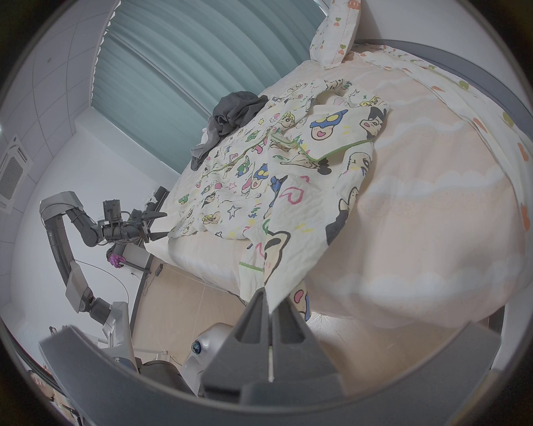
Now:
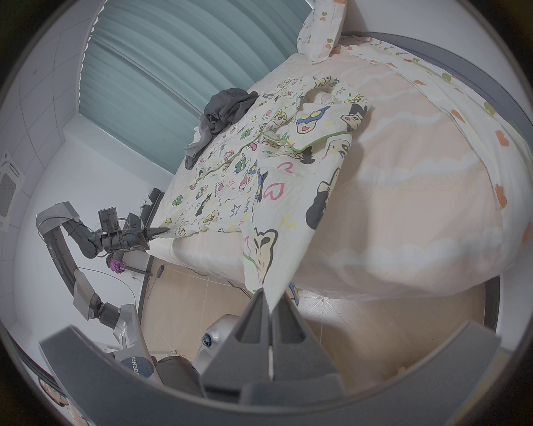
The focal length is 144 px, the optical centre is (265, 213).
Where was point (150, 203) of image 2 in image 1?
[155, 201]
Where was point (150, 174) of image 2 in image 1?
[157, 172]
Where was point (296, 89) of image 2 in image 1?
[306, 92]
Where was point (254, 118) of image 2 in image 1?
[261, 121]
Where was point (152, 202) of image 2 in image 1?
[157, 200]
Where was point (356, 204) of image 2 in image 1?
[371, 221]
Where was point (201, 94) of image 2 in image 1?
[212, 95]
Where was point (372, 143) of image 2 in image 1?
[390, 150]
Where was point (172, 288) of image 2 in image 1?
[169, 287]
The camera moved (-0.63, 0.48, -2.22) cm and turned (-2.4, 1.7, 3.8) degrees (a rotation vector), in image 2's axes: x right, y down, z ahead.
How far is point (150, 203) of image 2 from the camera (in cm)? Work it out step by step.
In image 1: (155, 201)
Lens distortion: too large to triangulate
Estimated depth ≈ 220.3 cm
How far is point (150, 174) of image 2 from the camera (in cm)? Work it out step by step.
In image 1: (157, 172)
Lens distortion: too large to triangulate
Estimated depth ≈ 226.8 cm
